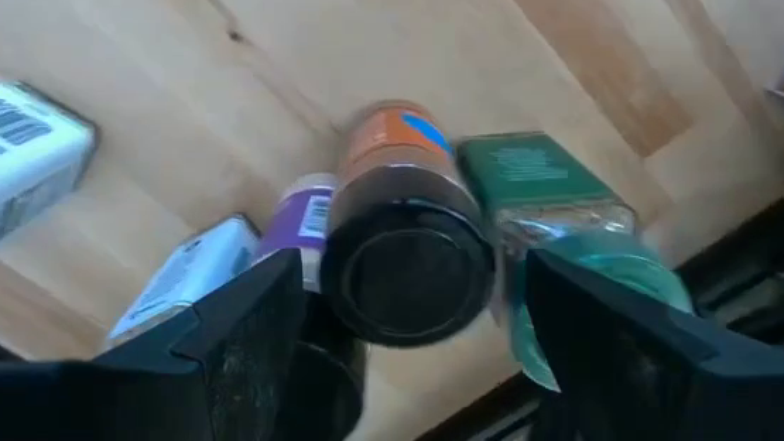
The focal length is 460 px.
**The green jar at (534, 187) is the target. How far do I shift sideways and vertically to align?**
4.1cm right and 0.4cm up

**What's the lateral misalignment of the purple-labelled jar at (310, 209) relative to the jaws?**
3.5cm left

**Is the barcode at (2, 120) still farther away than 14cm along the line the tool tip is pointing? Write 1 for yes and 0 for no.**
0

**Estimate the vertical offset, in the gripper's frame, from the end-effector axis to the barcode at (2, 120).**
1.9cm up

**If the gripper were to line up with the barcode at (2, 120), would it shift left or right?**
Left

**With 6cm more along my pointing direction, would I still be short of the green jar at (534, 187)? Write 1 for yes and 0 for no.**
0

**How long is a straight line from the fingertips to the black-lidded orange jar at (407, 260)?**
Approximately 0.3cm

